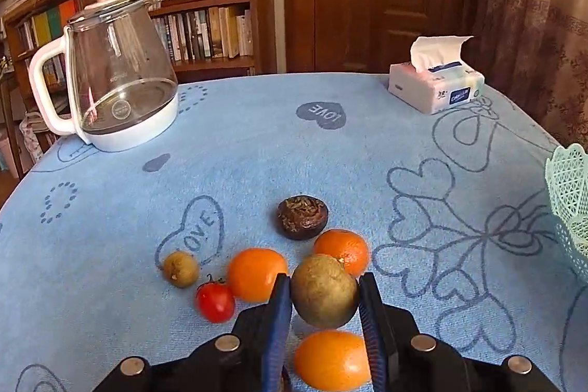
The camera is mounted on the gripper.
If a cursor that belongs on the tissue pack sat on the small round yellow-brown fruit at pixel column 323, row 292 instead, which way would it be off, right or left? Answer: Left.
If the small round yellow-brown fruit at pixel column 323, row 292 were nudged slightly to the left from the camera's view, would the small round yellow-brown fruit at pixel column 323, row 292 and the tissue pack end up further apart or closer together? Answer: Further apart.
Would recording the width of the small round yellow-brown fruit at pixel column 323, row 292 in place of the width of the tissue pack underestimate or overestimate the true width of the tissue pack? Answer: Underestimate.
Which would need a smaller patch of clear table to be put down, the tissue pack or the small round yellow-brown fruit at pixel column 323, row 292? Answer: The small round yellow-brown fruit.
